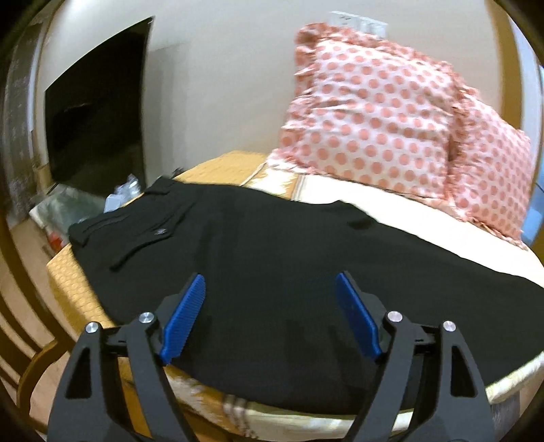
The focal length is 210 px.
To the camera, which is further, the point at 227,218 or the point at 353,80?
the point at 353,80

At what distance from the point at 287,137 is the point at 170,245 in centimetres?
45.3

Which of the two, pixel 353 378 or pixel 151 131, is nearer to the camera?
pixel 353 378

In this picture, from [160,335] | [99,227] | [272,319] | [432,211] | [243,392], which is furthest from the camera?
[432,211]

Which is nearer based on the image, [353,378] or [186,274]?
[353,378]

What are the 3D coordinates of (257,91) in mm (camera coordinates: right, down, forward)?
(-40, -401, 551)

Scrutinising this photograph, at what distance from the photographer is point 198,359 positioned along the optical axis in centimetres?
10.1

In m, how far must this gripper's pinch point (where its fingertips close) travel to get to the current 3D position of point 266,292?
0.032

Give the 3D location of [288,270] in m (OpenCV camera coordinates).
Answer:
(0.015, 0.042, 0.179)

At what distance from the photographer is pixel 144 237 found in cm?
17.4

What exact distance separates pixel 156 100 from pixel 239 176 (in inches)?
23.02

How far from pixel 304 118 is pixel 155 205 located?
0.430m

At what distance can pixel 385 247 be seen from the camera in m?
0.216

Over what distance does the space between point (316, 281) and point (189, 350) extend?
0.115m

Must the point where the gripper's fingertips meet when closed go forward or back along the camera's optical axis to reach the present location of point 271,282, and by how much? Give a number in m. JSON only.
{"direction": "forward", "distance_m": 0.035}

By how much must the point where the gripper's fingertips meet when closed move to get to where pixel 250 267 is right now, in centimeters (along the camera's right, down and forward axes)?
(-1.8, 0.4, 4.5)

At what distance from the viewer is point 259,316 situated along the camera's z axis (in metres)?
0.136

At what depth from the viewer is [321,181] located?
442 mm

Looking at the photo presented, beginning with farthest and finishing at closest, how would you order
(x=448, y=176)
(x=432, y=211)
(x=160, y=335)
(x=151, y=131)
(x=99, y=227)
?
(x=151, y=131) > (x=448, y=176) > (x=432, y=211) > (x=99, y=227) > (x=160, y=335)

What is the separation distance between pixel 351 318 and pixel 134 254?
6.84 inches

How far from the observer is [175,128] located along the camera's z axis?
2.201 feet

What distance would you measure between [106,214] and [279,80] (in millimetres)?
569

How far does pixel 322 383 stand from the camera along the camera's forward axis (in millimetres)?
94

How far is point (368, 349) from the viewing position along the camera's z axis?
6.2cm

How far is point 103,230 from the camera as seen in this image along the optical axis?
17.4 cm

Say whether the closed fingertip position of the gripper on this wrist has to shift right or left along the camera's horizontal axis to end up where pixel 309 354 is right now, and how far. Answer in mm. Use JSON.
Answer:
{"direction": "right", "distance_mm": 25}

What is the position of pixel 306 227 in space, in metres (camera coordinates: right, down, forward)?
(0.041, 0.006, 0.238)
